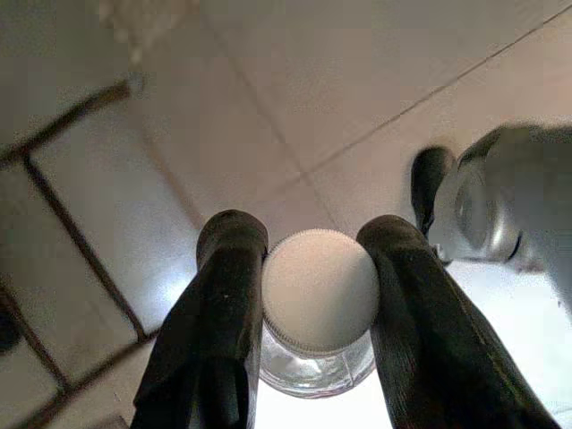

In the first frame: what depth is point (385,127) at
23.2 in
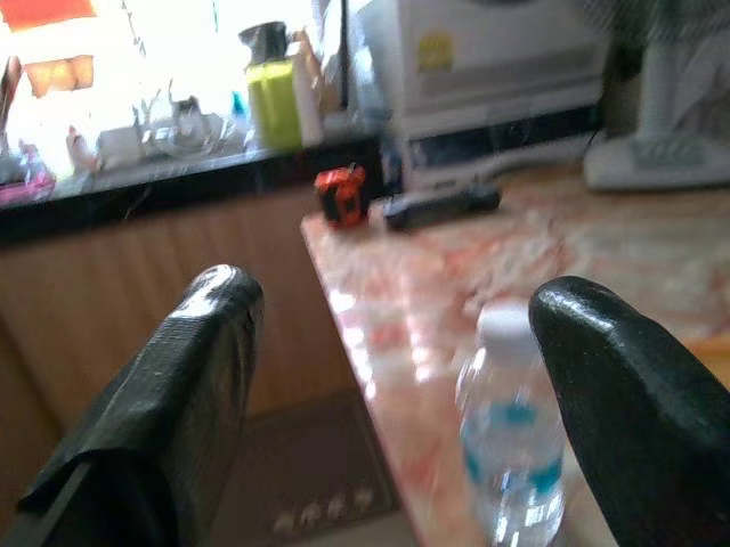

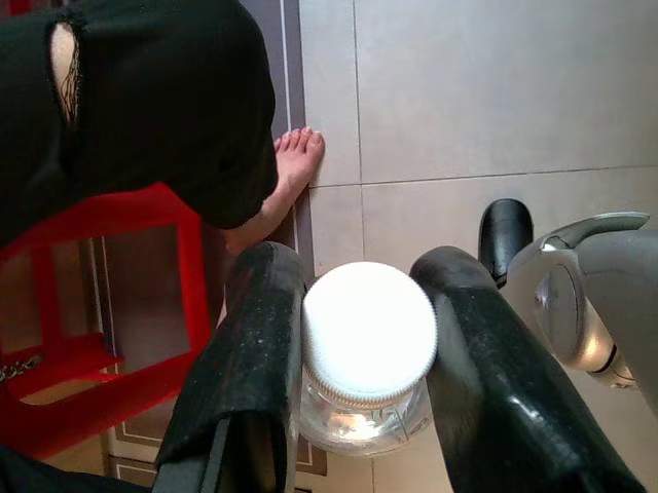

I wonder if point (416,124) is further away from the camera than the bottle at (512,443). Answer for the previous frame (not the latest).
yes
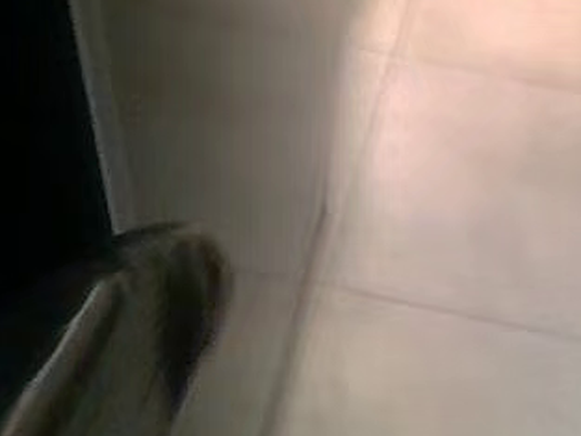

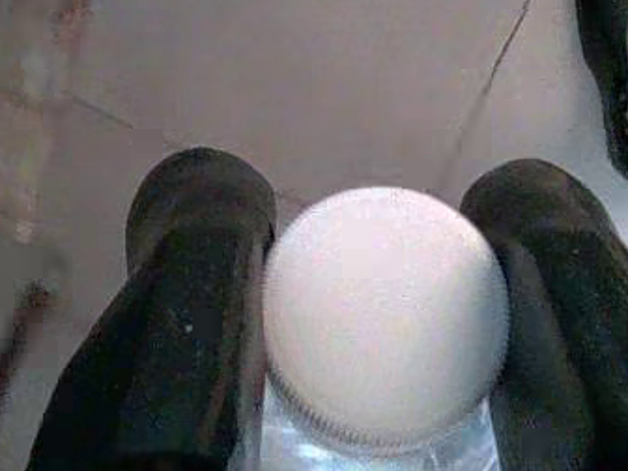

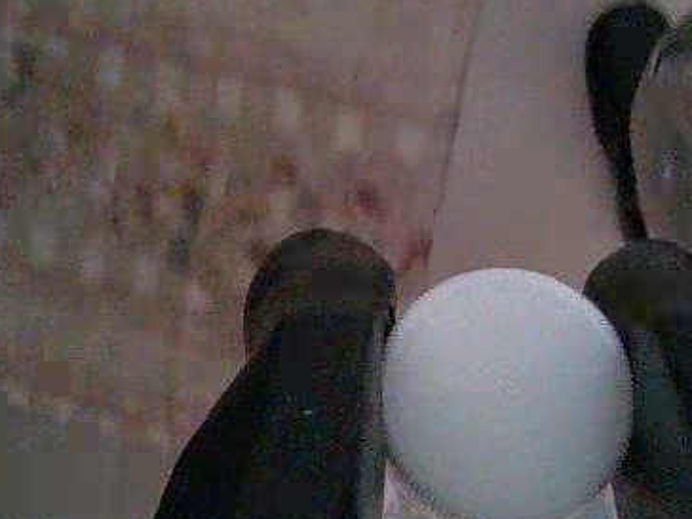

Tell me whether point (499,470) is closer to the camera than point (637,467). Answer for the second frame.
no
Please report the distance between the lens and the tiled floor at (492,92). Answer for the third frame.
23.7 in
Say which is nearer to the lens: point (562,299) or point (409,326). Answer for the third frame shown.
point (409,326)
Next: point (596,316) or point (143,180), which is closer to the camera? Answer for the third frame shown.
point (596,316)
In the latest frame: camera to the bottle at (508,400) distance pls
3.1 in
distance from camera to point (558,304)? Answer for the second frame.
3.6 in
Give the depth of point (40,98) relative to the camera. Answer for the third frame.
8.8 in
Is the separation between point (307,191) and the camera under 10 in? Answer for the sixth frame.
no
